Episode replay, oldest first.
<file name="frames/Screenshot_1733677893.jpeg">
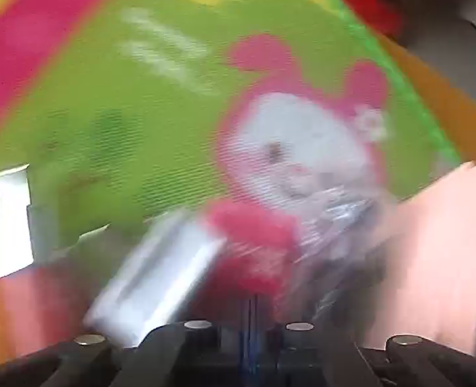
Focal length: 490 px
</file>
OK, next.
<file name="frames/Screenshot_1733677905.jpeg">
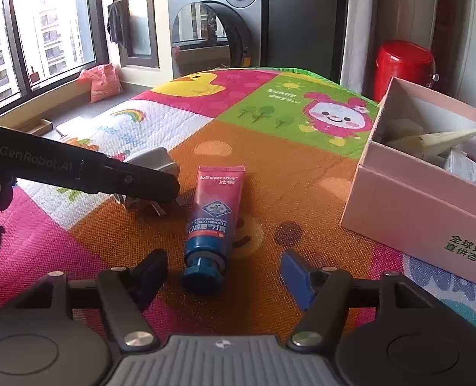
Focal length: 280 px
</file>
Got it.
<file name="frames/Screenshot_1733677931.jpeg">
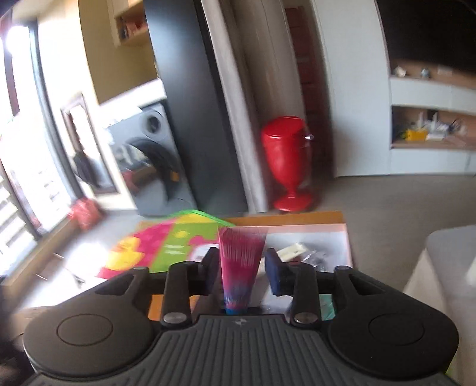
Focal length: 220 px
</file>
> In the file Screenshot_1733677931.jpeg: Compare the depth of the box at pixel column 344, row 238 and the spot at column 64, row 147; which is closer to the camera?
the box at pixel column 344, row 238
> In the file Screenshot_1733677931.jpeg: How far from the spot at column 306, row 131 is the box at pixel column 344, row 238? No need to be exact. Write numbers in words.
eighty-nine centimetres
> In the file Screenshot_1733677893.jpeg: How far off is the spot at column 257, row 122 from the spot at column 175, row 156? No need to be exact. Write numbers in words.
four centimetres
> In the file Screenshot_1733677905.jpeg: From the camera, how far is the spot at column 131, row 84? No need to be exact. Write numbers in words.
one hundred eighty-eight centimetres
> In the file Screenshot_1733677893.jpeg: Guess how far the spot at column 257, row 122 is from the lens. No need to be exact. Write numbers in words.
twenty-one centimetres
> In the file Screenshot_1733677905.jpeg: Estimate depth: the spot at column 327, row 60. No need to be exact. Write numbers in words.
one hundred seven centimetres
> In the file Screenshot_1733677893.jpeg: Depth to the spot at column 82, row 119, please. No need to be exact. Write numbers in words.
eighteen centimetres
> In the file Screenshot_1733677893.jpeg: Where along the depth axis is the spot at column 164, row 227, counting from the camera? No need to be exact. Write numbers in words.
fourteen centimetres
